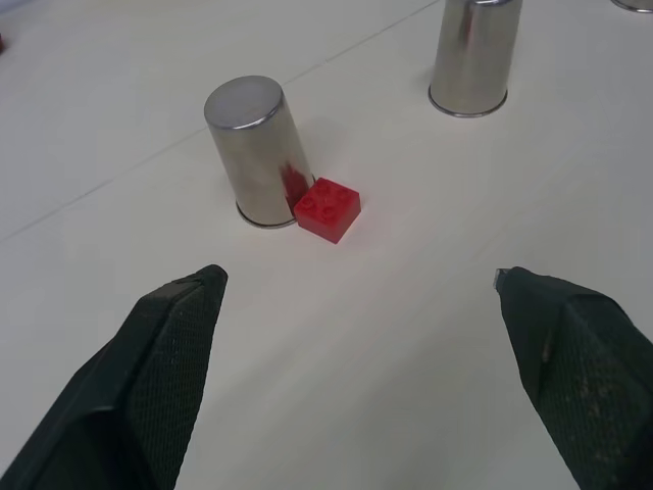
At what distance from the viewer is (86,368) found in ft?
0.204

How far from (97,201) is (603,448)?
334 millimetres

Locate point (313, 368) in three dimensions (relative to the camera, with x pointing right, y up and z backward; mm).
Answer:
(-6, -61, -202)

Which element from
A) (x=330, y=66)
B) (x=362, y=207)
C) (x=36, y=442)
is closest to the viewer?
(x=36, y=442)

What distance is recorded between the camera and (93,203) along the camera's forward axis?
30.6 cm

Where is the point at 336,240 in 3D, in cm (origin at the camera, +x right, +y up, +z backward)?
(0.6, 0.4, -25.0)

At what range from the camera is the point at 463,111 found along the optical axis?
29.4 cm

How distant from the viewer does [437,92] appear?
0.299m

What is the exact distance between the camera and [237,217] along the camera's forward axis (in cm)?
27.6

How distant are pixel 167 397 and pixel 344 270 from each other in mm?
178

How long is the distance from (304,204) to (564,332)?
194 millimetres

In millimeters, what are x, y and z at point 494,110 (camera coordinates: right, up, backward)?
(123, 100, -293)

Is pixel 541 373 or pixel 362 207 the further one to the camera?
pixel 362 207

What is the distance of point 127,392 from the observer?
2.24 inches

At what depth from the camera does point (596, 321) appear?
0.067m

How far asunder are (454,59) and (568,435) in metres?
0.258

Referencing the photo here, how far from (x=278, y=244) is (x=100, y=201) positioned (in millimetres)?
153

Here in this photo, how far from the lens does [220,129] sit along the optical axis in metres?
0.215

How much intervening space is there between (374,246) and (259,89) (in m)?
0.113

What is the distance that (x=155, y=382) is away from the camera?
0.064 meters

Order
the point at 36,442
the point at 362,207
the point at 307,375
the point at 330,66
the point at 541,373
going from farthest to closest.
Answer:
the point at 330,66 → the point at 362,207 → the point at 307,375 → the point at 541,373 → the point at 36,442

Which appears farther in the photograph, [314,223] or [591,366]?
[314,223]
